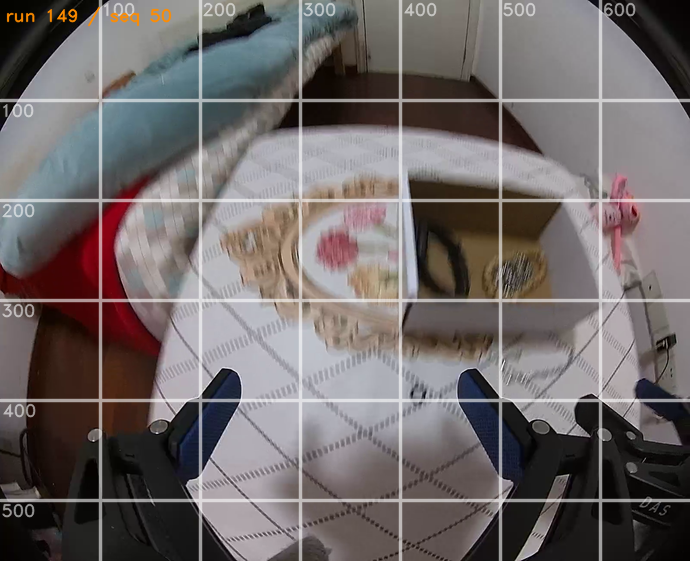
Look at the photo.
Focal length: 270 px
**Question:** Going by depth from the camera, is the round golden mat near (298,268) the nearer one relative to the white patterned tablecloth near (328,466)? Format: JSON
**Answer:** {"estimate": false}

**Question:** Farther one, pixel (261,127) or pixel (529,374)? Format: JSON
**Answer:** {"estimate": "pixel (261,127)"}

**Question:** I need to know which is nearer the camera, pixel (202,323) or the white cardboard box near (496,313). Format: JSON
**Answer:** {"estimate": "white cardboard box near (496,313)"}

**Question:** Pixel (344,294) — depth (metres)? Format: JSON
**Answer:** {"estimate_m": 0.238}

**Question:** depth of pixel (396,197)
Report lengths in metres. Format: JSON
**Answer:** {"estimate_m": 0.289}

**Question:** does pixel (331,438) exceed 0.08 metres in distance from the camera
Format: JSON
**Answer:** {"estimate": true}

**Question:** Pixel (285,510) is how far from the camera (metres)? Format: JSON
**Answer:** {"estimate_m": 0.155}

